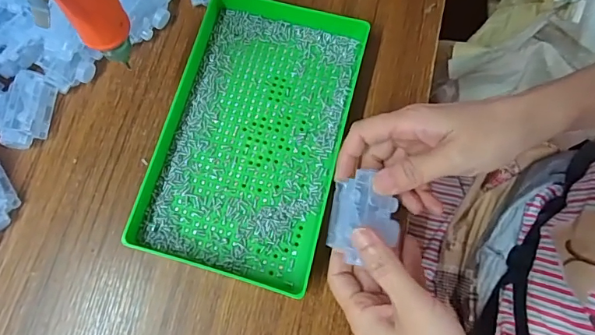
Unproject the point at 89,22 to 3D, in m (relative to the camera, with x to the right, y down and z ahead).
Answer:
(-0.127, -0.088, 0.256)

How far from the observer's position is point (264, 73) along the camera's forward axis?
1.323 feet

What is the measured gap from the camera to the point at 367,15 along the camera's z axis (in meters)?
0.437

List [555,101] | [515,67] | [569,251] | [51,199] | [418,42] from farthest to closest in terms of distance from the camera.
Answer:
[515,67], [418,42], [51,199], [569,251], [555,101]

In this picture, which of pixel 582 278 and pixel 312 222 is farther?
pixel 312 222

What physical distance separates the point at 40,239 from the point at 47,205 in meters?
0.030

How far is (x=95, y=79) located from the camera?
0.403 m

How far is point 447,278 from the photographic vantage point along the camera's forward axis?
17.80 inches

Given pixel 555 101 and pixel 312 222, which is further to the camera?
pixel 312 222

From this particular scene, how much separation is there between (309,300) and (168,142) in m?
0.177

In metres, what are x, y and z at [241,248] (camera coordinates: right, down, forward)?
(-0.047, 0.066, 0.364)

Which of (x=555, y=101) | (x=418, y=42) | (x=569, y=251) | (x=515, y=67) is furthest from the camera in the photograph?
(x=515, y=67)

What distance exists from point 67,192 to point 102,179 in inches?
1.28

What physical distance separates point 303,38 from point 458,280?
11.01 inches

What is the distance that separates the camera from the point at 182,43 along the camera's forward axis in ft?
1.378

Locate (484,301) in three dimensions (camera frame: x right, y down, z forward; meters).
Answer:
(0.163, 0.116, 0.418)

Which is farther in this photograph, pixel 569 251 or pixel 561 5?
pixel 561 5

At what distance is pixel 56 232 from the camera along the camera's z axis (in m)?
0.370

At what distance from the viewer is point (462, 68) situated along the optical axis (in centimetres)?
51.2

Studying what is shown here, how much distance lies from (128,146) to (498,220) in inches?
13.87

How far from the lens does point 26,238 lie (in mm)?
367

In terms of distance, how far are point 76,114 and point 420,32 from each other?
0.337m

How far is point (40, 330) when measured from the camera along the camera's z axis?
1.150 feet
